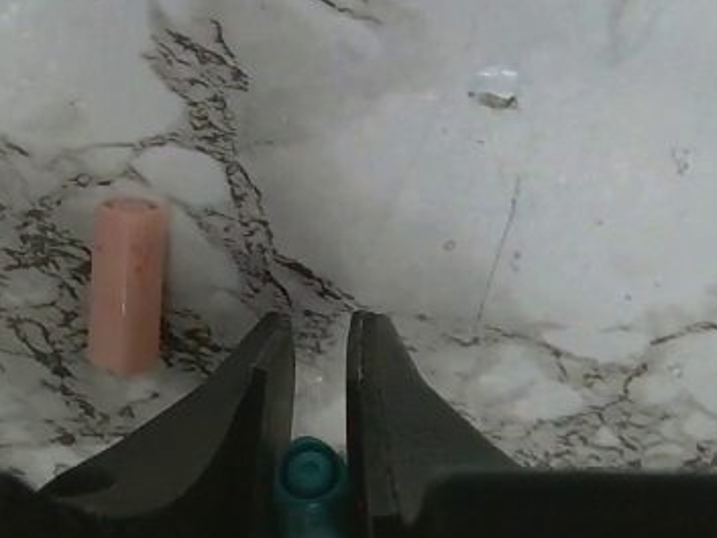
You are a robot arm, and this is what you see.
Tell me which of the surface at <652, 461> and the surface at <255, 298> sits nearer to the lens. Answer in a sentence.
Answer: The surface at <255, 298> is closer to the camera.
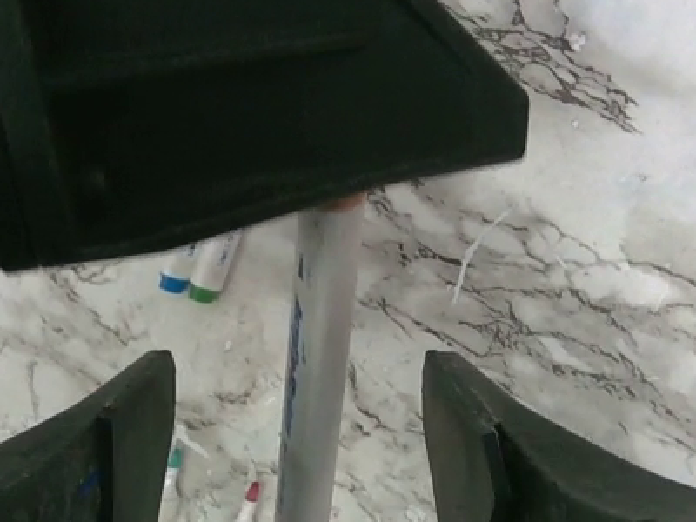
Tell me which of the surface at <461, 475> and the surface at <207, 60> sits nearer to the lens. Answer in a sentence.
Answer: The surface at <207, 60> is closer to the camera.
